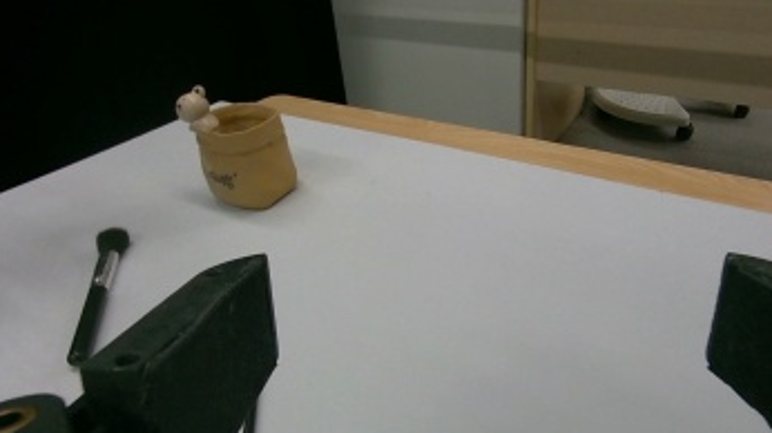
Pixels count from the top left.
Q: Any idea how wide the tan pouch is?
A. 2.0 in
B. 1.3 in
C. 3.0 in
D. 4.5 in
A: C.
Q: Work out how far the tan pouch is from the camera's viewpoint.
A. 16.6 in
B. 9.3 in
A: A.
